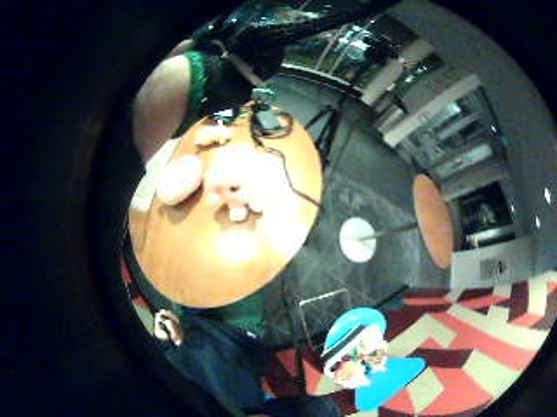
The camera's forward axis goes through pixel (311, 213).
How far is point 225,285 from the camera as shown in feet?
0.820

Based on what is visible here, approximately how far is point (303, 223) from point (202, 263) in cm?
28.7

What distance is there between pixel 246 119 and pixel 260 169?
0.879 ft

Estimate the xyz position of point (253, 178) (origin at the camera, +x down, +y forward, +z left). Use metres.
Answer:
(-0.101, 0.354, 0.168)

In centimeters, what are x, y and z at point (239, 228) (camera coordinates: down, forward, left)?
(3.9, 30.7, 18.2)

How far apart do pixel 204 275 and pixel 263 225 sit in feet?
0.664

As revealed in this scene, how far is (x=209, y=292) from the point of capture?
22.9cm

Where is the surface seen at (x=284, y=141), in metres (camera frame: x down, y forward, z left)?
(-0.256, 0.429, 0.096)

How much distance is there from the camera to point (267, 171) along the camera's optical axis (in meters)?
0.374

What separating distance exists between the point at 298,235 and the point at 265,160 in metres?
0.252

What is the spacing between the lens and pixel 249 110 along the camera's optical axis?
0.417m

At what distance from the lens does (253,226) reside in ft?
1.045

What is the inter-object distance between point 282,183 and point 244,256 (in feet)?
0.743

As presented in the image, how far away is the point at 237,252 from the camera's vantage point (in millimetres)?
287

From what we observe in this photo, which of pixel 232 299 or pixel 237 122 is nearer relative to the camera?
pixel 232 299

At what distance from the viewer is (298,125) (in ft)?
1.566

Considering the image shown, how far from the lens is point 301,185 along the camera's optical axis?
0.394 metres

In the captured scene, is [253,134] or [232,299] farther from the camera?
[253,134]

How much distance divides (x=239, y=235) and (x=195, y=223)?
0.130 metres

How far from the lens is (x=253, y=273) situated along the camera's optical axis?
0.284 meters

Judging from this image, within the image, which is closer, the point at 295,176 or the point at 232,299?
the point at 232,299
